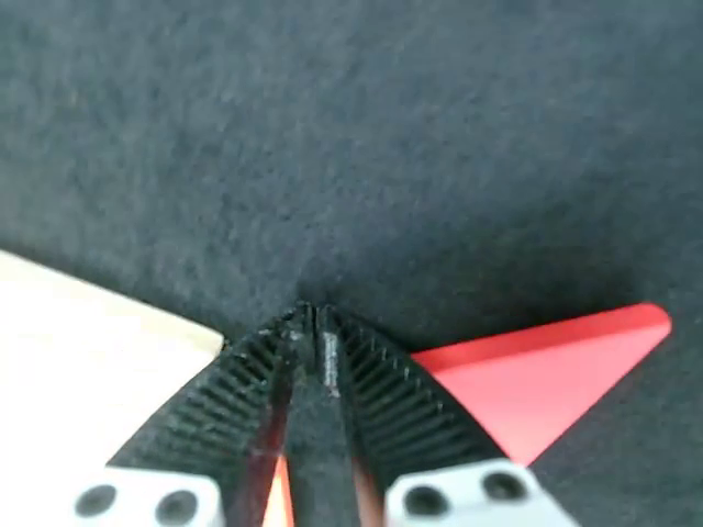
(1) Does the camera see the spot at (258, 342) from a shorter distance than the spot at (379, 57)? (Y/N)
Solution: N.
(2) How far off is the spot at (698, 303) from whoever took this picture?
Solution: 108 mm.
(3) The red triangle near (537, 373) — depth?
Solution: 108 mm.
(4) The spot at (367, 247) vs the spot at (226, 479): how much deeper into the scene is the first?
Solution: 26 mm.
